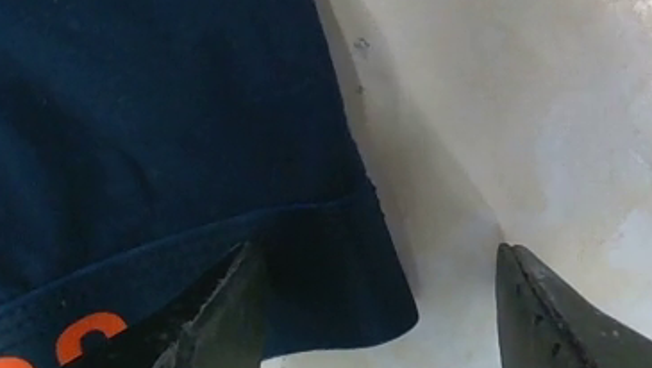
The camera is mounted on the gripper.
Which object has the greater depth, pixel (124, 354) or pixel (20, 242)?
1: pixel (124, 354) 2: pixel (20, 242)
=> 2
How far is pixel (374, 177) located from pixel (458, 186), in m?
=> 0.017 m
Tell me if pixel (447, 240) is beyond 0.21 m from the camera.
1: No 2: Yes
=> 1
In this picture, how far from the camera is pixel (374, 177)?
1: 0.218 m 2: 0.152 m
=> 2
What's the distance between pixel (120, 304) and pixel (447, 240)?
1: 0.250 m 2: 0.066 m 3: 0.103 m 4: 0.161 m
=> 2
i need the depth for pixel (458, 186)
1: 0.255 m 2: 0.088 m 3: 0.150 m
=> 3
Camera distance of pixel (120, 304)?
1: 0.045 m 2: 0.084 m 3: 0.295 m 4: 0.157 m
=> 4
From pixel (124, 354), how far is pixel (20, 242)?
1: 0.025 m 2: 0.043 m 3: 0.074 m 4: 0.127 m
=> 3
